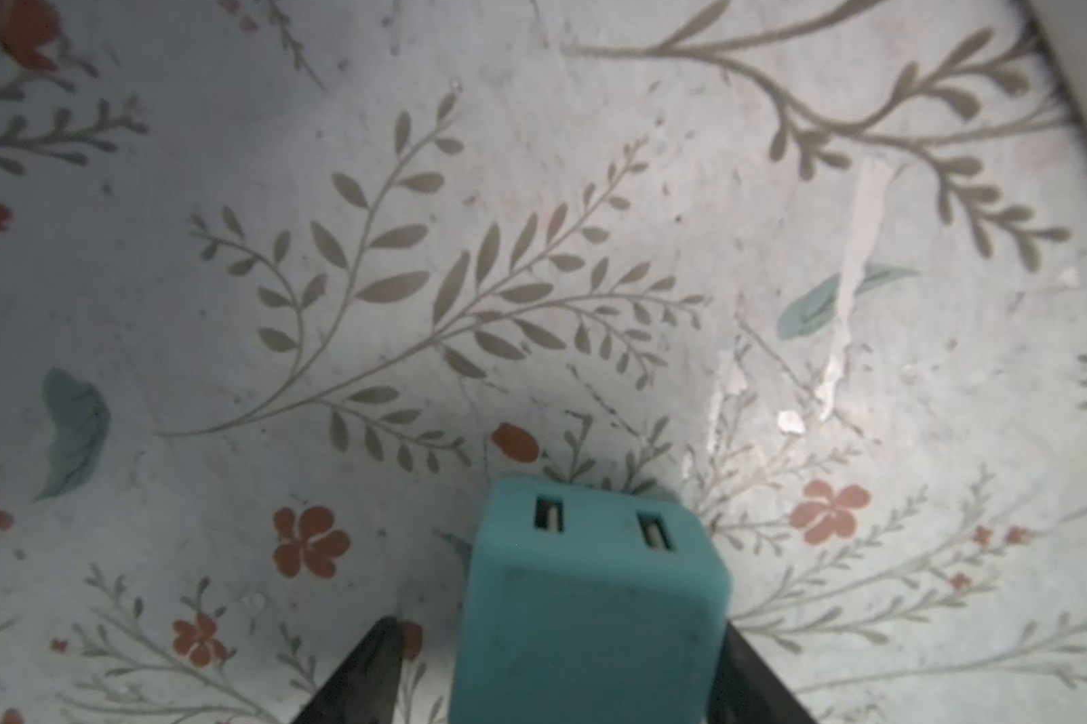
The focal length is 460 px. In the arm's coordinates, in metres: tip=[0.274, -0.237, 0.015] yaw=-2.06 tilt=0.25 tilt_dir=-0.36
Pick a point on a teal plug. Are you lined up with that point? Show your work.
Teal plug: pixel (584, 649)
Where the gripper would land: (545, 644)
Gap right in the image ≈ 0.007 m
Gap up in the image ≈ 0.019 m
Image right, in the arm's axes = (cos(yaw), sin(yaw)) = (cos(-2.06), sin(-2.06)) = (-0.470, -0.883)
Image up, in the arm's axes = (-sin(yaw), cos(yaw)) = (0.883, -0.470)
Move = gap right · image right + gap up · image up = 0.007 · (-0.470, -0.883) + 0.019 · (0.883, -0.470) = (0.013, -0.015) m
Target = tip + move = (0.274, -0.237) + (0.013, -0.015) = (0.287, -0.252) m
Distance to move = √(0.013² + (-0.015)²) = 0.01985 m
Lined up (within 0.02 m)? 0.01985 < 0.02, so yes
